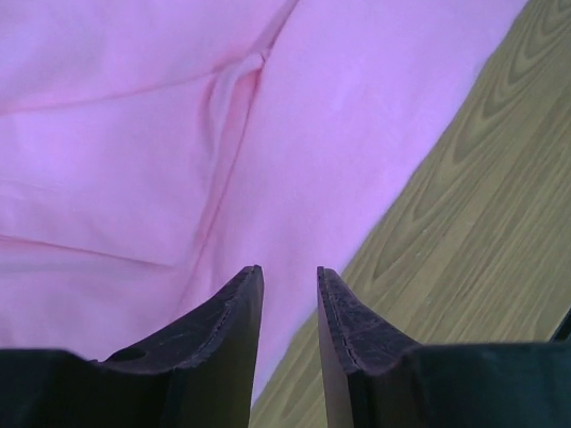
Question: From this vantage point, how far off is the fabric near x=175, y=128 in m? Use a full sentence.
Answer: In camera coordinates, the fabric has a depth of 0.186 m.

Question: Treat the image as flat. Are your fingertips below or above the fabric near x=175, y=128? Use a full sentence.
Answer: The fingertips appear below the fabric near x=175, y=128 in the image.

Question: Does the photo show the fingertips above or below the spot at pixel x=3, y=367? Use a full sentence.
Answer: In the photo, the fingertips are above the spot at pixel x=3, y=367.

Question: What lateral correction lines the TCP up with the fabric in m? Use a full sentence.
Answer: The left-right offset of the fabric with respect to the end effector is 0.052 m left.

